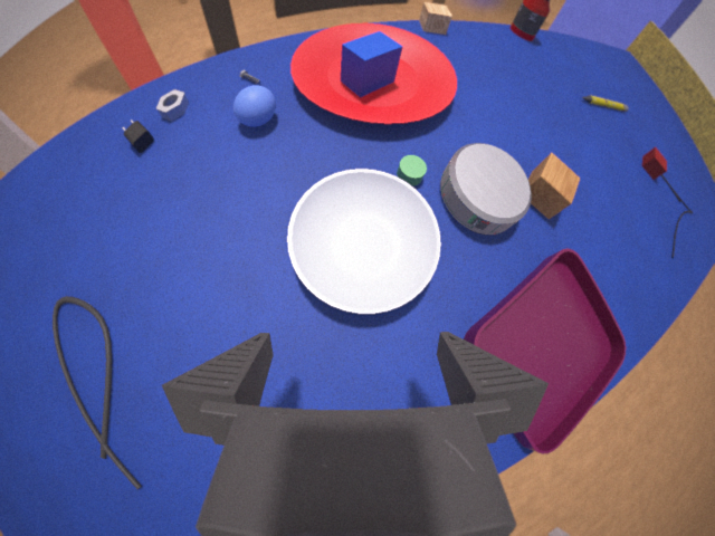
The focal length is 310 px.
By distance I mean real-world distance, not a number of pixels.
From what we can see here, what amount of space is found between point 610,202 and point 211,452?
520 mm

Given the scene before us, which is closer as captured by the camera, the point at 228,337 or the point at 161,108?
the point at 228,337

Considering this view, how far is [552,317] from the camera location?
0.843 ft

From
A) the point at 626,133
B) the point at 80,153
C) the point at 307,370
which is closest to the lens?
the point at 307,370

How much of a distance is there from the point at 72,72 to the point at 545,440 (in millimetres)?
2873

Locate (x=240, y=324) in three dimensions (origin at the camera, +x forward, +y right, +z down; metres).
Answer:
(0.238, -0.095, 0.046)

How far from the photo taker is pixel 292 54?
32.1 cm

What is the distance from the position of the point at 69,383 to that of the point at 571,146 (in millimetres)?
641

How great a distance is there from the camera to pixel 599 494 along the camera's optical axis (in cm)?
83.5

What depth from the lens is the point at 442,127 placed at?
30.4cm

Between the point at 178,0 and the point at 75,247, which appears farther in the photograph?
the point at 178,0

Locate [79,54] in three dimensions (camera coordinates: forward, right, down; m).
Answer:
(1.269, -2.105, -1.622)

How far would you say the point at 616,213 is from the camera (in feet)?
0.993

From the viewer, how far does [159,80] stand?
0.301m

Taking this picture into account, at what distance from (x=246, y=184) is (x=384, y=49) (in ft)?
0.629

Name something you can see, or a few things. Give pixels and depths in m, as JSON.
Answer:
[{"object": "bowl", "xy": [363, 241], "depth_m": 0.259}, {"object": "cap", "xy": [411, 170], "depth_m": 0.268}, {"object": "block", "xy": [552, 185], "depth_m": 0.250}, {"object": "ball", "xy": [255, 105], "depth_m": 0.251}, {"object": "tray", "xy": [555, 343], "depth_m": 0.251}, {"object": "can", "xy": [485, 189], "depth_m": 0.248}]

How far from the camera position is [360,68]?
10.39 inches

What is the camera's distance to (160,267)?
243 mm
